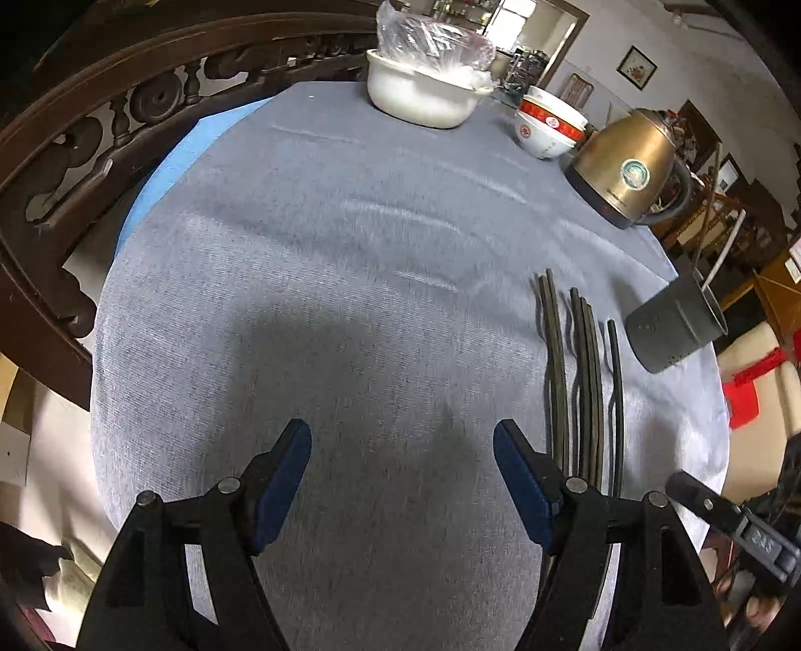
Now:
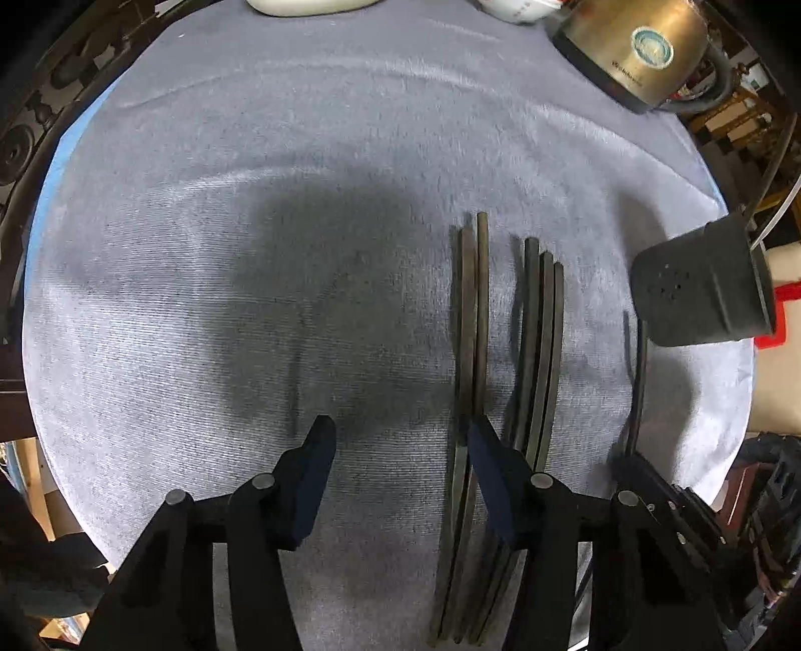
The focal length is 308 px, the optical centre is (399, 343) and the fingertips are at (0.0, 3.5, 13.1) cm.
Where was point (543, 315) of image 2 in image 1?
[587, 337]
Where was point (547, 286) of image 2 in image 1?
[587, 317]
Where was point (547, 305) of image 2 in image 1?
[589, 331]
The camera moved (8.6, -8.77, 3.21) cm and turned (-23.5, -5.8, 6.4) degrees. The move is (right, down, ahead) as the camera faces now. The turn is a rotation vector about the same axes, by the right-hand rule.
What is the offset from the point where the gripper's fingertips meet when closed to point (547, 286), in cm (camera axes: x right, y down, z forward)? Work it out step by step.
Match in image 1: (587, 317)
Lens distortion: noticeable, but triangulation still works here
With the camera's turn undone = (587, 317) rotated by (23.5, 5.8, -6.4) degrees = (654, 139)
Shift in y = 139 - 286 = -147 px
Pixels from centre = 139 - 343 = -204 px
Depth = (focal length * move down - pixels from centre * move ahead) / shift = (308 * (-8.77) - (-204) * 3.21) / (-147) = (-2701.16 - (-654.84)) / (-147) = -2046.32 / (-147) = 13.9 cm
Right of the camera ≈ 7.4 cm
Down from the camera ≈ -2.8 cm
Offset = (right, down, depth) - fingertips = (7.4, -2.8, 13.9) - (0.0, 3.5, 13.1) = (7.4, -6.3, 0.8) cm
If I closed now, would that point be between the fingertips? no
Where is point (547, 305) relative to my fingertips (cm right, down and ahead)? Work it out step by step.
Match in image 1: (589, 331)
Lens distortion: noticeable, but triangulation still works here
With the camera's turn undone = (589, 331) rotated by (23.5, 5.8, -6.4) degrees = (654, 159)
Shift in y = 159 - 305 = -146 px
Pixels from centre = 159 - 343 = -184 px
Depth = (focal length * move down - pixels from centre * move ahead) / shift = (308 * (-8.77) - (-184) * 3.21) / (-146) = (-2701.16 - (-590.64)) / (-146) = -2110.52 / (-146) = 14.5 cm
Right of the camera ≈ 7.6 cm
Down from the camera ≈ -1.9 cm
Offset = (right, down, depth) - fingertips = (7.6, -1.9, 14.5) - (0.0, 3.5, 13.1) = (7.6, -5.4, 1.4) cm
If I closed now, would that point be between the fingertips? no
